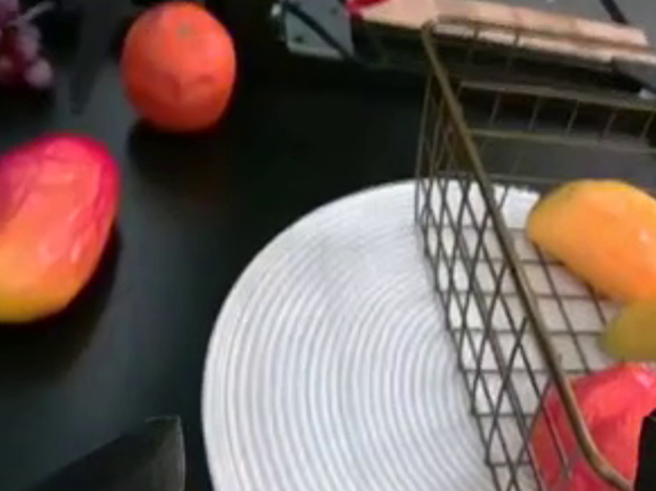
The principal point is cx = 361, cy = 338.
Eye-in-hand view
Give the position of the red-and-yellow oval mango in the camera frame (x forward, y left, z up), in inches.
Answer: 13.3, 5.8, 1.9
